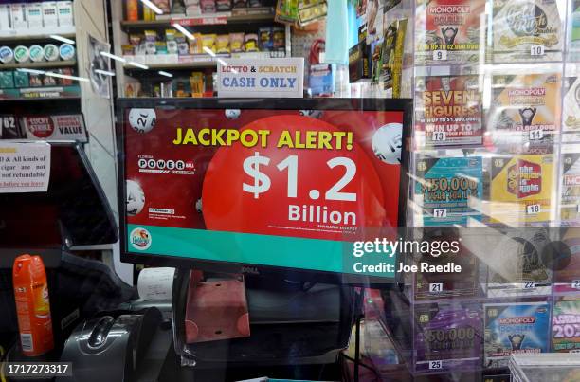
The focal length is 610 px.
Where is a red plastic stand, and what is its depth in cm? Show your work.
Pixel: (216, 309)
Edges: (208, 340), (224, 280)
Span in pixels = sqrt((224 - 208)^2 + (340 - 280)^2) = 62 px
Real span: about 9.7 cm
Depth = focal length * real span / span in pixels = 610 * 9.7 / 62 = 95.4 cm
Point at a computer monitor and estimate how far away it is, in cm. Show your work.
Pixel: (260, 181)
Edges: (120, 187), (405, 172)
Span in pixels = sqrt((405 - 120)^2 + (187 - 172)^2) = 285 px
Real span: about 42.7 cm
Depth = focal length * real span / span in pixels = 610 * 42.7 / 285 = 91.4 cm
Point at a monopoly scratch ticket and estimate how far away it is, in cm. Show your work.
Pixel: (524, 113)
Edges: (510, 152), (539, 74)
Span in pixels = sqrt((539 - 510)^2 + (152 - 74)^2) = 83 px
Real span: about 14.6 cm
Depth = focal length * real span / span in pixels = 610 * 14.6 / 83 = 107.3 cm
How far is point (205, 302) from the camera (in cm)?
96.8
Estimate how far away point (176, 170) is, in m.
0.942
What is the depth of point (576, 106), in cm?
106.2
